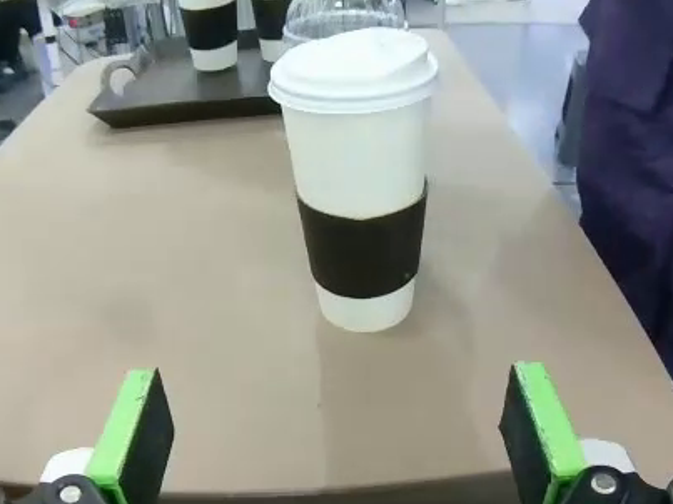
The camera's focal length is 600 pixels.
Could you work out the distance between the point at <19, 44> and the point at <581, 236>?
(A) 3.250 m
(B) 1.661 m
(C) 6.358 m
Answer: A
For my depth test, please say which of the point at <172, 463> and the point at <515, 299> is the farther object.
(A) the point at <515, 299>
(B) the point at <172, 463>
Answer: A
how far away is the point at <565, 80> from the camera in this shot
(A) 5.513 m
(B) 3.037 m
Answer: B
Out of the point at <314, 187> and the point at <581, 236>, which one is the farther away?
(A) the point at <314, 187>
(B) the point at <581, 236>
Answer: B
